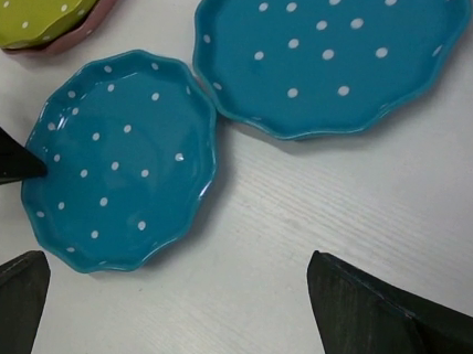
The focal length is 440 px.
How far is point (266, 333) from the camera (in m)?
0.307
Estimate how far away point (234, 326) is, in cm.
31.8
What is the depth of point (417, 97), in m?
0.298
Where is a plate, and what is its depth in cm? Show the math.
Location: (325, 31)
Opposite edges: (197, 38), (458, 38)
Span in the image = 458 - 197 = 261 px
Real span ≈ 18.7 cm
Distance from the camera = focal length × real span / span in the image = 440 × 18.7 / 261 = 31.5 cm
